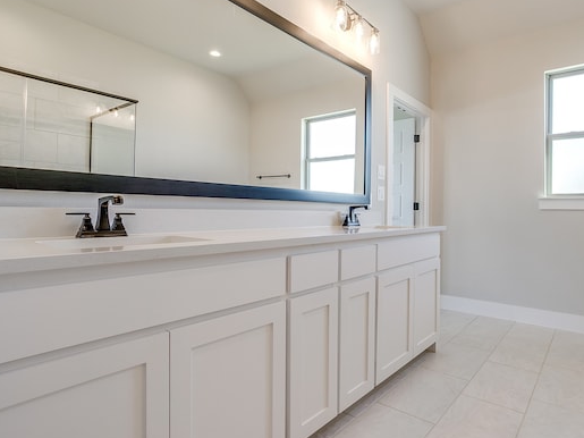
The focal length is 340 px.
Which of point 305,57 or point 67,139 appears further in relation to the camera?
point 305,57

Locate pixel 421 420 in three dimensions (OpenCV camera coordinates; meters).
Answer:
(0.60, 0.93, 1.55)

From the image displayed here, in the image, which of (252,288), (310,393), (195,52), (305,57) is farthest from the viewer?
(305,57)

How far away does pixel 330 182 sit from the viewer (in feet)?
7.23

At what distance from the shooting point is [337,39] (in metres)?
2.25

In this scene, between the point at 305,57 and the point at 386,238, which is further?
the point at 305,57

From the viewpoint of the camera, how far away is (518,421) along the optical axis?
5.00ft

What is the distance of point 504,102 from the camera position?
9.84ft

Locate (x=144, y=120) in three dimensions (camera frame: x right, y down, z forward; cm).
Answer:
(-57, -39, 138)

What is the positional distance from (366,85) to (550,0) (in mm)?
1733

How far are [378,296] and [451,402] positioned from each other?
0.68 meters

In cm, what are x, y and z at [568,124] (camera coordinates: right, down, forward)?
(237, -81, 275)

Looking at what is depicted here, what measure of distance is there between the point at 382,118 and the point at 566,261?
6.43ft

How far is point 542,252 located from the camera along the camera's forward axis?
283cm

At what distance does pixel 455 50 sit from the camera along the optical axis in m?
3.25

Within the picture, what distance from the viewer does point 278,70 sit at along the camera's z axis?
1892 millimetres

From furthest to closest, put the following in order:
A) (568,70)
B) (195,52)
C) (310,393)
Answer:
(568,70)
(195,52)
(310,393)

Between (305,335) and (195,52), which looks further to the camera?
(195,52)

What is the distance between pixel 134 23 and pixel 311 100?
1.04 m

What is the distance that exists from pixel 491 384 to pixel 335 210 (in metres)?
1.35

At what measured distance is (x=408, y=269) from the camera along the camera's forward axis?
1.90m

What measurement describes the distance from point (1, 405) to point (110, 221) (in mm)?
640

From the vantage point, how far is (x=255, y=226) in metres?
1.74
